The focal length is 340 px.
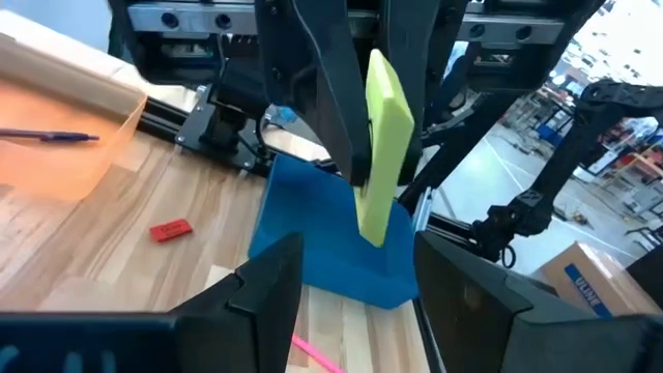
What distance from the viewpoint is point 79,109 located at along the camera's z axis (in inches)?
19.31

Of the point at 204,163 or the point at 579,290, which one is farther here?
the point at 579,290

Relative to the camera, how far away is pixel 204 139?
21.37 inches

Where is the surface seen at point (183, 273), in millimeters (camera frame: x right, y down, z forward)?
(-174, 97, 388)

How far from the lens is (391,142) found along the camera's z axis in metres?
0.088

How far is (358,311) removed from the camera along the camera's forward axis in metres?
0.470

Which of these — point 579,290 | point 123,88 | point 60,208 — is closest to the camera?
point 60,208

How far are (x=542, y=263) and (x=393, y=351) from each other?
3.096 metres

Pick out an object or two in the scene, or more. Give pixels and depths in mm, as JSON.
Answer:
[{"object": "flat yellow-green eraser", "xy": [381, 145], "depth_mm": 89}]

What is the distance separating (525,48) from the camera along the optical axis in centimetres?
15.3

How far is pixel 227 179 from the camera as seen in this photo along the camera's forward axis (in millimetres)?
539

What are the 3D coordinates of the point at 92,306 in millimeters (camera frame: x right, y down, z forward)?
(-231, 112, 319)

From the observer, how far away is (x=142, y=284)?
1.166 feet

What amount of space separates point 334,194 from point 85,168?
0.356 metres

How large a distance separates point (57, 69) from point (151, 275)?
0.350 m

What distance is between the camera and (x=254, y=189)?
0.554 metres

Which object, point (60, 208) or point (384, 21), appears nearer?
point (384, 21)

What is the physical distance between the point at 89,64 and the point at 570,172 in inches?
34.41
